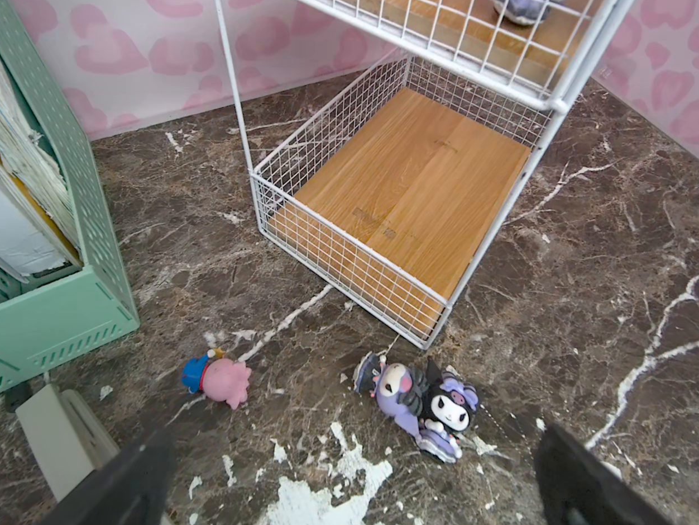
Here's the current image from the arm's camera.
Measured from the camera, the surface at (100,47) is 40.4 centimeters away.
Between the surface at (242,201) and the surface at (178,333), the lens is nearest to the surface at (178,333).
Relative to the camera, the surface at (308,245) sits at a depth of 37.4 centimeters.
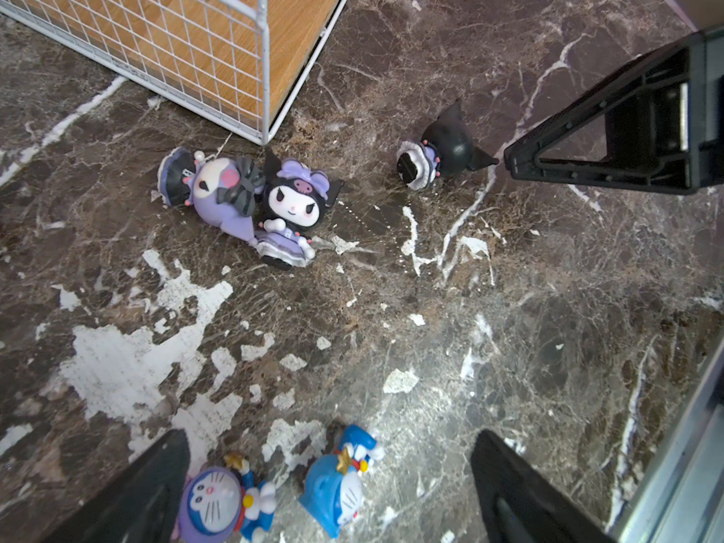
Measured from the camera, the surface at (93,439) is 14.2 centimeters away.
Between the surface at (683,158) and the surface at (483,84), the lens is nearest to the surface at (683,158).
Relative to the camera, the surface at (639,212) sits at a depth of 29.3 centimeters.
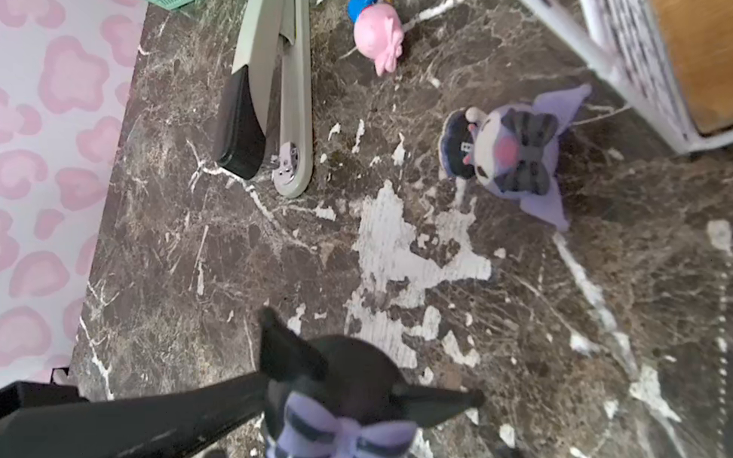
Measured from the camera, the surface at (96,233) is 67.1 centimeters away.
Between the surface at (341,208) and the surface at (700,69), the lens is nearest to the surface at (700,69).
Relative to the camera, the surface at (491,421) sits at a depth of 23.1 centimeters.
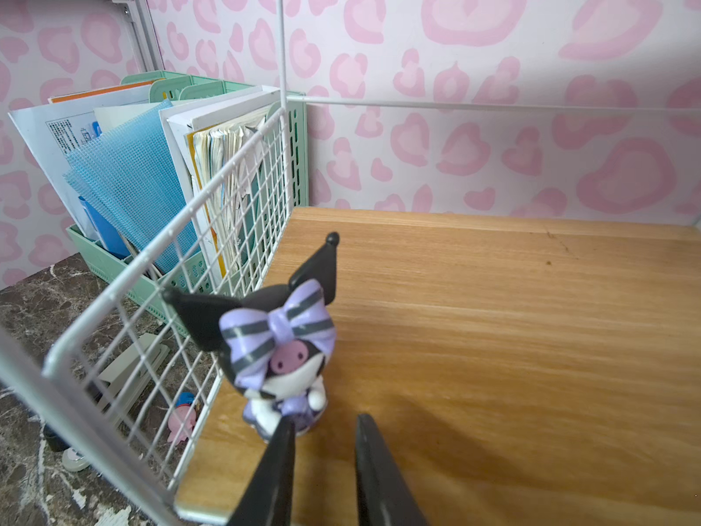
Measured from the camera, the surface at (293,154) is 44.0 centimeters away.
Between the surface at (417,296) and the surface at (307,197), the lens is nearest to the surface at (417,296).
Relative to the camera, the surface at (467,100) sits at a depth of 36.3 centimeters.
